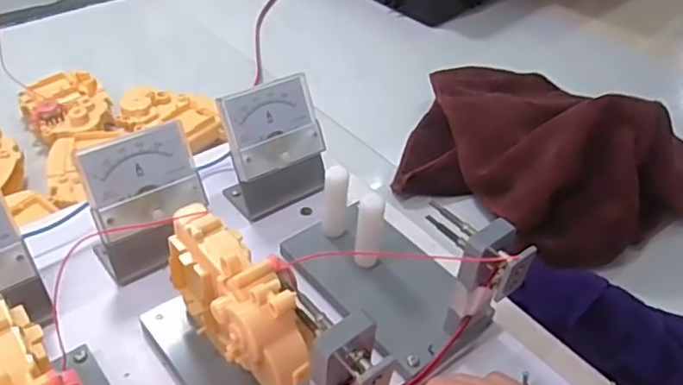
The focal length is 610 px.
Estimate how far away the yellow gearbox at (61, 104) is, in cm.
57.5
